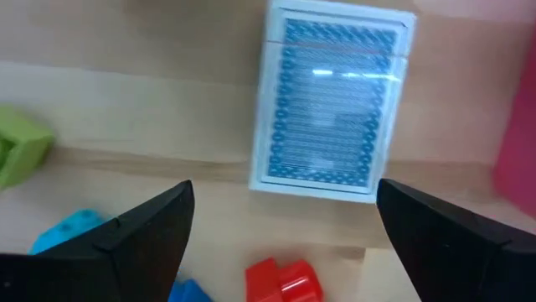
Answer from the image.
In the eye-in-hand camera, the up/down gap between the gripper's aim and the red block located at 285,281 is 6.2 cm down.
Distance from the claw tips to the light green block located at 21,149 is estimated at 13.6 cm.
Depth-wise, along the approach, the red block located at 285,281 lies in front of the fingers by 1.7 cm.
